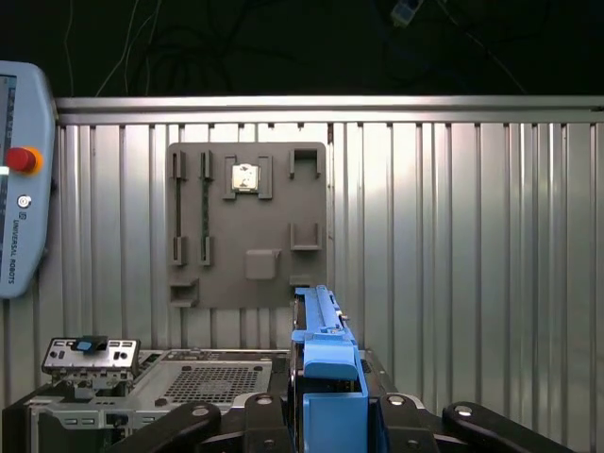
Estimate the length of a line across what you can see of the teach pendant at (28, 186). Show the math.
Physical size ≈ 28.3 cm
Endpoints: (28, 63), (28, 288)
Size in pixels = 288 - 63 = 225 px
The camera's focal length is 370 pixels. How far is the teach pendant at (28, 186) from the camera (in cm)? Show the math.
Distance = focal length * physical size / size in pixels = 370 * 28.3 / 225 = 46.5 cm
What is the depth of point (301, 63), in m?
1.338
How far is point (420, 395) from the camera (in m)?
0.505
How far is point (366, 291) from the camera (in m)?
0.504
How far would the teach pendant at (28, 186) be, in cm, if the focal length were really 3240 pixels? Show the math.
Distance = focal length * physical size / size in pixels = 3240 * 28.3 / 225 = 407.5 cm
